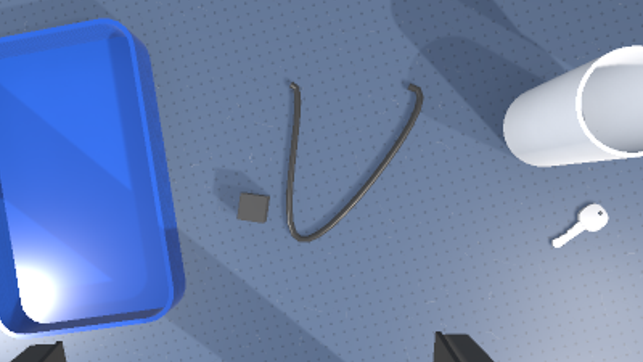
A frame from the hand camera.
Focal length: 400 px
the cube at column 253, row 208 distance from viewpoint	36.4 centimeters
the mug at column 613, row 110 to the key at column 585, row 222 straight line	10.3 centimeters
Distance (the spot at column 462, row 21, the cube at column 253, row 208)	26.4 centimeters
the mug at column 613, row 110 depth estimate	36.1 centimeters
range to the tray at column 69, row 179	38.3 centimeters
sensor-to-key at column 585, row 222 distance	39.4 centimeters
